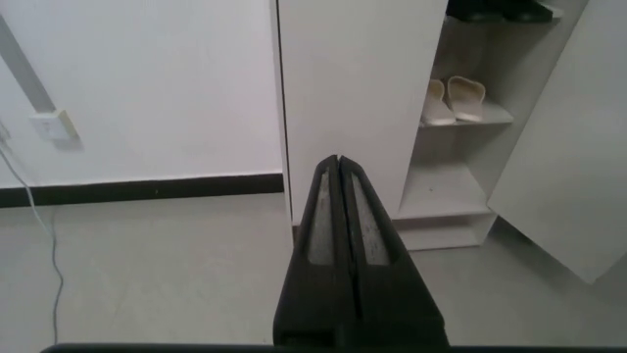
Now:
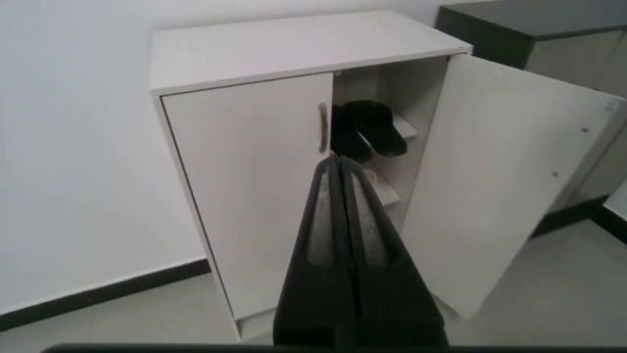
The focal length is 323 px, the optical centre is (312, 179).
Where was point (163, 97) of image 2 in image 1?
out of view
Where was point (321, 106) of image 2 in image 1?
out of view
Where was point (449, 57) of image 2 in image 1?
out of view
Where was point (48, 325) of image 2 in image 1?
[116, 208]
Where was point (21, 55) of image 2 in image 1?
out of view
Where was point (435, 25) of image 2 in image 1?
out of view
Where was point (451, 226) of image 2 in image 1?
[591, 137]
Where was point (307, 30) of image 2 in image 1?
out of view
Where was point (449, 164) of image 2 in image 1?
[611, 35]
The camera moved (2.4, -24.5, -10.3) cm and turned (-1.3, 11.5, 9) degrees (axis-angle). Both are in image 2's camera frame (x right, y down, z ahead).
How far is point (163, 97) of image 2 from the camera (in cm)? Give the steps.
Same point in image 1: out of view, so can't triangulate
Estimated depth ≈ 38.4 cm
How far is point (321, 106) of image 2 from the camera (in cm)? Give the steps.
Same point in image 1: out of view, so can't triangulate
Estimated depth ≈ 47.6 cm
